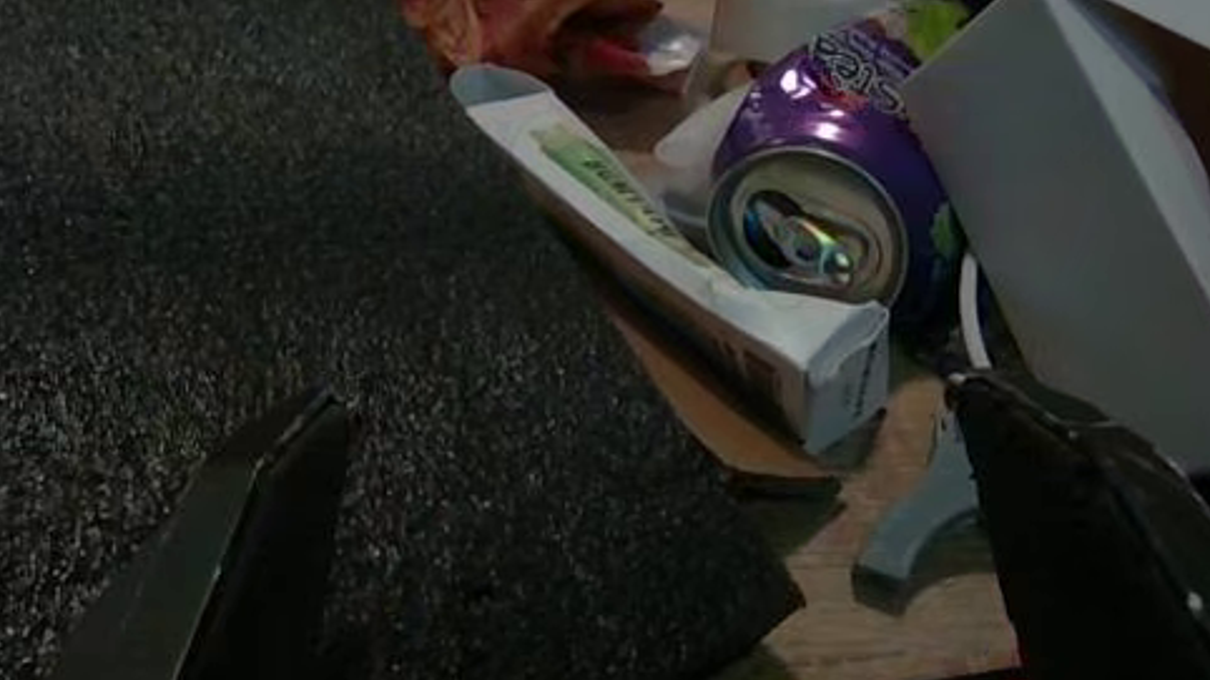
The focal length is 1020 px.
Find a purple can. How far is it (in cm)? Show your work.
Position in the image: (829, 201)
Endpoints: (712, 200), (927, 159)
Apparent size = √((927 - 712)² + (200 - 159)²) = 219 px
Physical size ≈ 5.2 cm
Distance from the camera = focal length × physical size / apparent size = 1020 × 5.2 / 219 = 24.2 cm
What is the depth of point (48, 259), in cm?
15.3
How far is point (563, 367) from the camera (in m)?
0.186
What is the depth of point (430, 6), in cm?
36.3
